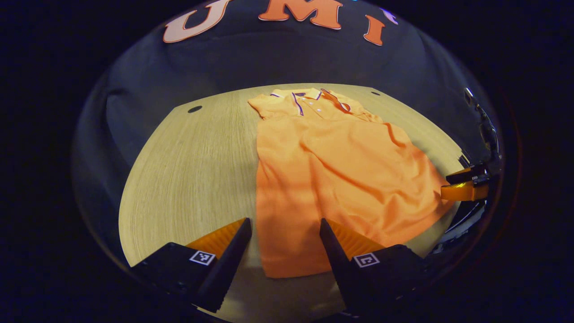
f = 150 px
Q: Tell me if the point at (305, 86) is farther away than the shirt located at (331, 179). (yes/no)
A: yes
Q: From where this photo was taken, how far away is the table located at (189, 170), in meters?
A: around 0.212 meters
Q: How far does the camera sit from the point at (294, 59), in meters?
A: around 0.480 meters
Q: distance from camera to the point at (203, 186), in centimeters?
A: around 19.0 centimeters
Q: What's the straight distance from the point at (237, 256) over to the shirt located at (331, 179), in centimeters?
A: around 15.9 centimeters
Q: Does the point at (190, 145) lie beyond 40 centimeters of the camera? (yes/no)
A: no
